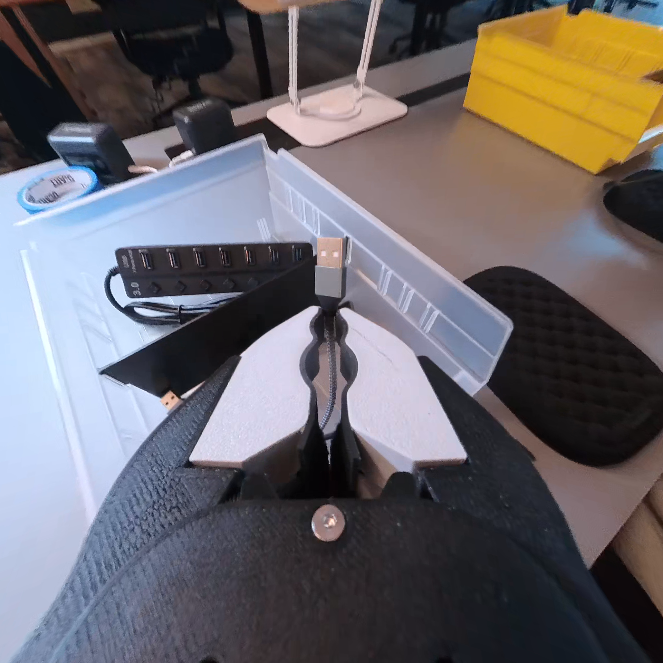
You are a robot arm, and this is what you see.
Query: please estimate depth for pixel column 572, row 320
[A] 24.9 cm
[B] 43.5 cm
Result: A
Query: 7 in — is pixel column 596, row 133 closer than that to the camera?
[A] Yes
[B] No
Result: B
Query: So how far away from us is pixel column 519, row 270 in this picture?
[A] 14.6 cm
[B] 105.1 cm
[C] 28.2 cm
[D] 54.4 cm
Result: C
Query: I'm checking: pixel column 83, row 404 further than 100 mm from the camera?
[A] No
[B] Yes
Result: B
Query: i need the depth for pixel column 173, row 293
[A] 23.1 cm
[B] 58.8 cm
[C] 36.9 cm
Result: A
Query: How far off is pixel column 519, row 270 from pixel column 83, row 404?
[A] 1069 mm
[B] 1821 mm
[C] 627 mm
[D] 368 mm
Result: D
